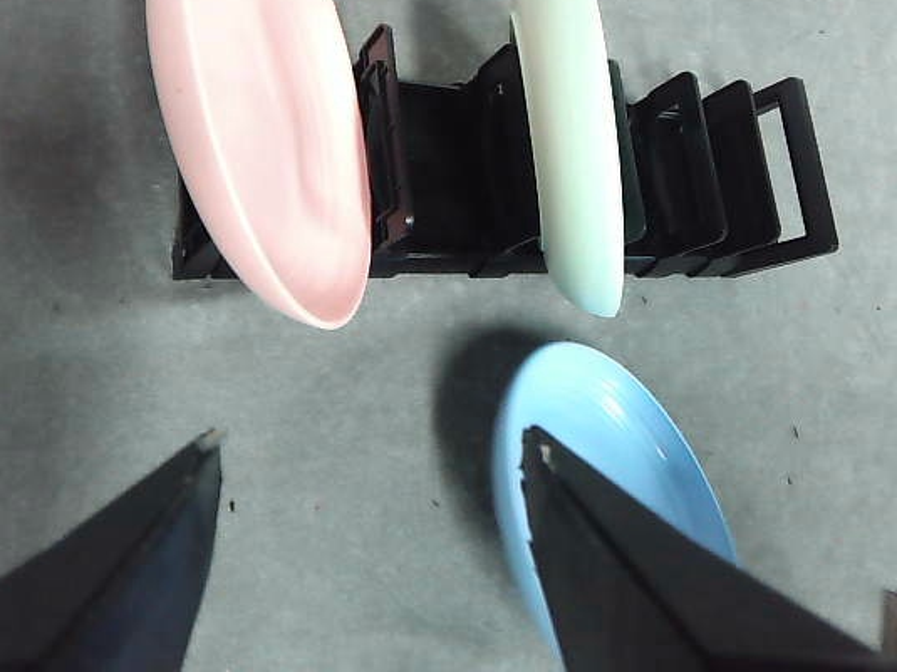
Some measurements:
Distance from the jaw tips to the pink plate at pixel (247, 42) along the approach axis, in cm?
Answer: Roughly 25.3 centimetres
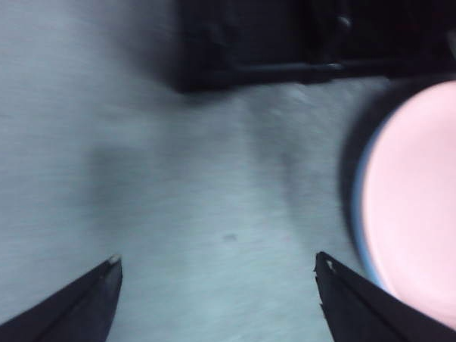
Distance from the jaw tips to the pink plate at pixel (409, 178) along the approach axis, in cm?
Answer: Roughly 16.1 centimetres
